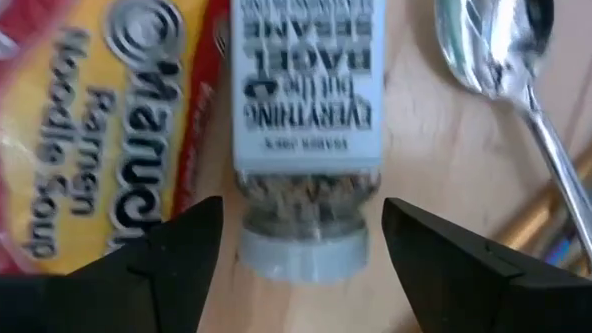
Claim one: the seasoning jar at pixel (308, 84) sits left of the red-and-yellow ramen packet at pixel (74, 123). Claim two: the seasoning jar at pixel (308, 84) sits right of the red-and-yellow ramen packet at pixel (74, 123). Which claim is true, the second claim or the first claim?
The second claim

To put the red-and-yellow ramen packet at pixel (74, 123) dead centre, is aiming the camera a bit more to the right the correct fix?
No

